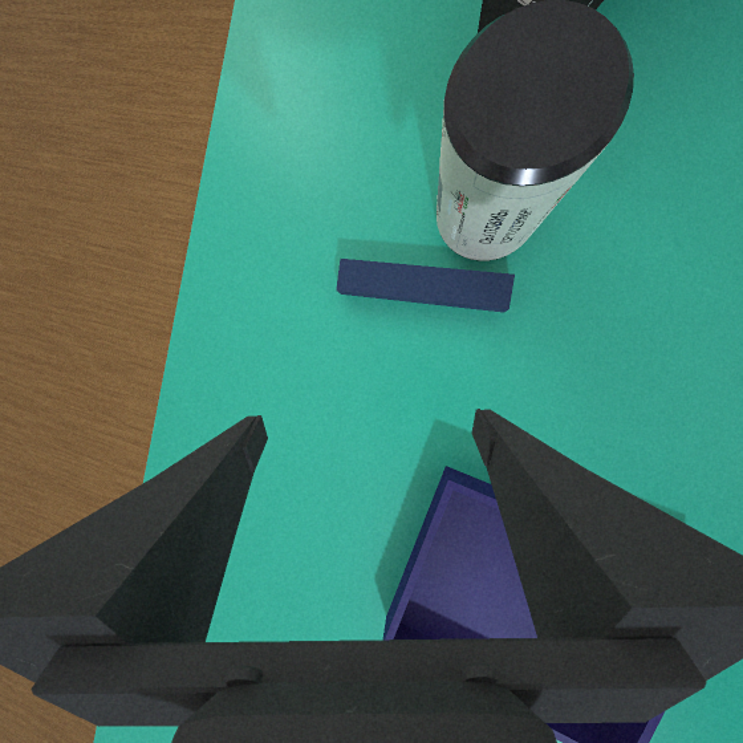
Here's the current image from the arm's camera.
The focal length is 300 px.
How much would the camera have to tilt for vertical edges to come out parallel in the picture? about 80 deg
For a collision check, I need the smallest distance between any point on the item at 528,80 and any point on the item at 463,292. about 1.0 centimetres
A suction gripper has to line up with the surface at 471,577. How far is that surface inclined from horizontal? about 0 deg
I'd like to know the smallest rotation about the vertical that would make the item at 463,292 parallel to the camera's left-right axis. about 8 deg
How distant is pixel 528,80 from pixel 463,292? about 11.7 centimetres
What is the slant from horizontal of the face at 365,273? about 0 deg
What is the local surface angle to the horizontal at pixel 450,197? about 90 deg
